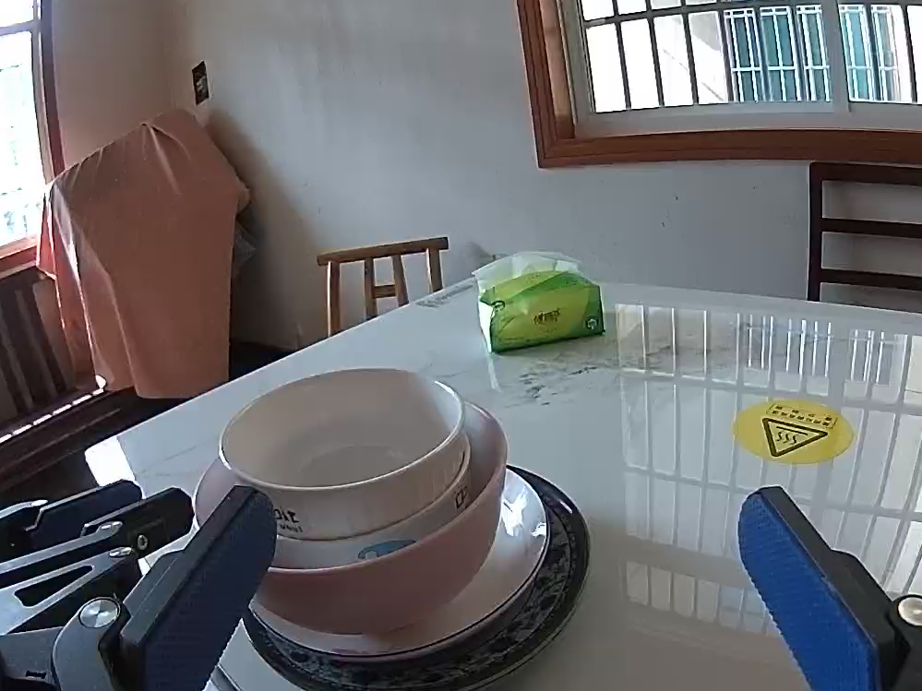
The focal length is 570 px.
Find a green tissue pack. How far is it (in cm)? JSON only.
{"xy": [532, 295], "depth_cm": 61.8}
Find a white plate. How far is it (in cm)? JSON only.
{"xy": [521, 537], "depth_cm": 27.7}
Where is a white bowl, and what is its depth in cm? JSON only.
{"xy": [348, 453], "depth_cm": 28.1}
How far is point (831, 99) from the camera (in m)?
1.066
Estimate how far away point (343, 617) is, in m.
0.197
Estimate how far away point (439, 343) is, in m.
0.679
